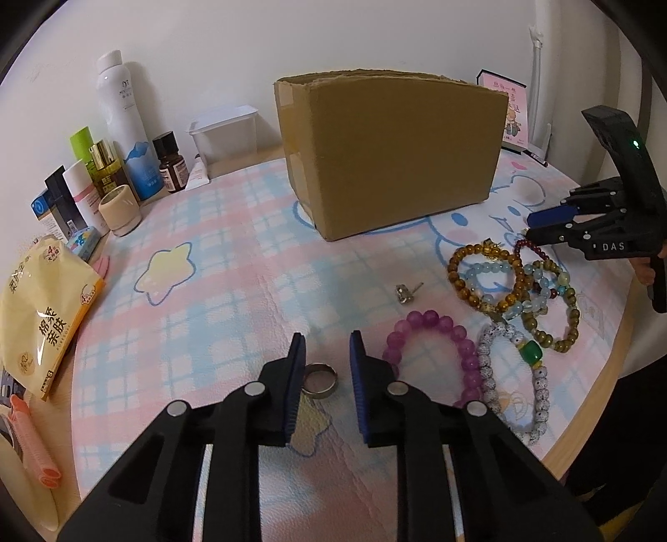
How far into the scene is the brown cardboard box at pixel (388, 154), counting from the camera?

0.15m

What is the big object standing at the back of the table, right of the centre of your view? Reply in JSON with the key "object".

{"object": "brown cardboard box"}

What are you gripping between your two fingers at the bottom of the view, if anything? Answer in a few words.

Nothing, the fingers are open

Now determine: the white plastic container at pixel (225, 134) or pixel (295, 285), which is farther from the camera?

the white plastic container at pixel (225, 134)

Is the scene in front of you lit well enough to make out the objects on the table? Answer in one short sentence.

Yes, the light is even and bright enough to see the objects on the table clearly.

